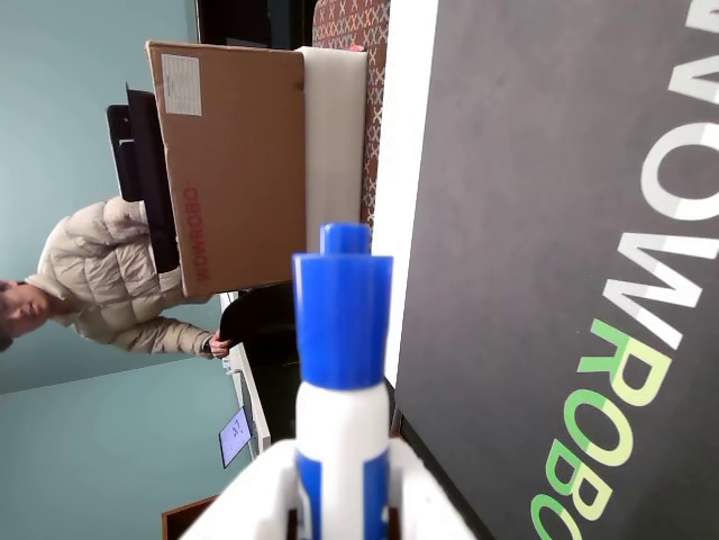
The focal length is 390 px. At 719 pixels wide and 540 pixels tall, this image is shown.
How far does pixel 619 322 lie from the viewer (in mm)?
188

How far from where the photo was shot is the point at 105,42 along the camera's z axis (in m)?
1.85

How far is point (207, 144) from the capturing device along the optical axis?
561 mm

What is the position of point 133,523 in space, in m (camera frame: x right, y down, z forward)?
(-0.953, 1.055, 1.650)

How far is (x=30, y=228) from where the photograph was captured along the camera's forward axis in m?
2.06

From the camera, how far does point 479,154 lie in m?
0.26

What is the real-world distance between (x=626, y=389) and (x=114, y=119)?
2.146 ft

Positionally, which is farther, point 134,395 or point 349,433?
point 134,395

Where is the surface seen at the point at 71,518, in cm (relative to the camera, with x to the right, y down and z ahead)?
(-123.4, 104.7, 165.6)

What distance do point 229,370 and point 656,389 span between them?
6.654 feet

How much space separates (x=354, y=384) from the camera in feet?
0.27

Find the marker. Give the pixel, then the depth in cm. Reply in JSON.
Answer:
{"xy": [340, 371], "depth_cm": 8.1}

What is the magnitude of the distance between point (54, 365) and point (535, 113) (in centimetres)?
293.8

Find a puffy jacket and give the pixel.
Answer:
(107, 276)

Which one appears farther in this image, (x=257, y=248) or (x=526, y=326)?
(x=257, y=248)

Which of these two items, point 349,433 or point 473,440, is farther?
point 473,440

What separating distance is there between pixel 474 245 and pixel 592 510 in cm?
16.8

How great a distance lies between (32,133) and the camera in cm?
189.4

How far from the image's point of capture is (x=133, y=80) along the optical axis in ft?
6.42
